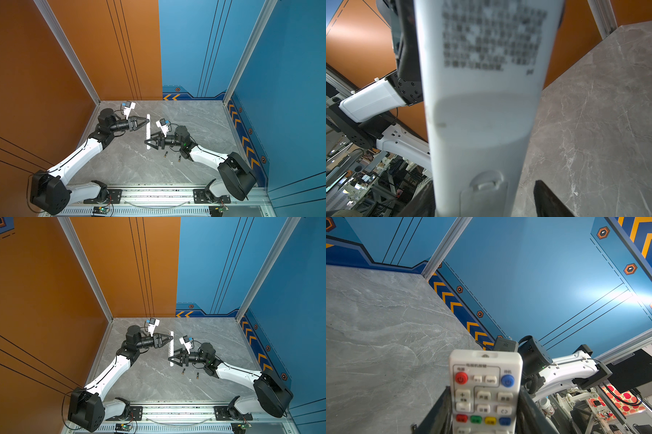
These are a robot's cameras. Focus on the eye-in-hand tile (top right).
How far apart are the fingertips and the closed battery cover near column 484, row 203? 1.2 inches
